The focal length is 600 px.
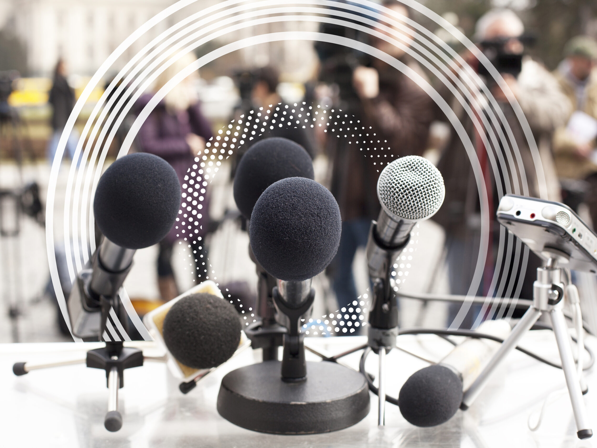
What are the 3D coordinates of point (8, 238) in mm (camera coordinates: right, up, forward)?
(-2106, -109, 4323)

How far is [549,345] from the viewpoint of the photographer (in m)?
1.08

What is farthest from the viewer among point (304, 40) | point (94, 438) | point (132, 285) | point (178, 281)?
point (132, 285)

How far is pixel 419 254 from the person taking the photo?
946 millimetres

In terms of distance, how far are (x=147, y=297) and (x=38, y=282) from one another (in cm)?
90

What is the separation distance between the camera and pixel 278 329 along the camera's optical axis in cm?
86

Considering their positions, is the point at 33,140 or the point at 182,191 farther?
the point at 33,140

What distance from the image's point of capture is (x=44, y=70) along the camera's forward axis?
5343mm

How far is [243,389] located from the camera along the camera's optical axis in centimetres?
75

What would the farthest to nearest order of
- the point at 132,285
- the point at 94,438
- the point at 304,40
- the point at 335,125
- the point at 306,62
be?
the point at 132,285
the point at 306,62
the point at 304,40
the point at 335,125
the point at 94,438

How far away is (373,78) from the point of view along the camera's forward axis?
1439 mm

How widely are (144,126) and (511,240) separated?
74 centimetres

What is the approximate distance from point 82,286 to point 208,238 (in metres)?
0.19

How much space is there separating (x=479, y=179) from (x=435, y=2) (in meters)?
8.03

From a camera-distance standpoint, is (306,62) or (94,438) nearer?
(94,438)

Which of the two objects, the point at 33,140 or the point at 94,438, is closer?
the point at 94,438

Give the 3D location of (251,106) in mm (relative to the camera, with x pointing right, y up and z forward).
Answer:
(-106, 262, 1338)

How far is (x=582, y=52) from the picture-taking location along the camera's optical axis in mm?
3108

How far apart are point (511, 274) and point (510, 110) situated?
0.54 meters

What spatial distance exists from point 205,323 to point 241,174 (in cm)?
19

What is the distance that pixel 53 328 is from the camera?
8.73 ft

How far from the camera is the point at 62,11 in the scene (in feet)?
9.53

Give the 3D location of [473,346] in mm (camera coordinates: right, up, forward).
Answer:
(248, -173, 858)
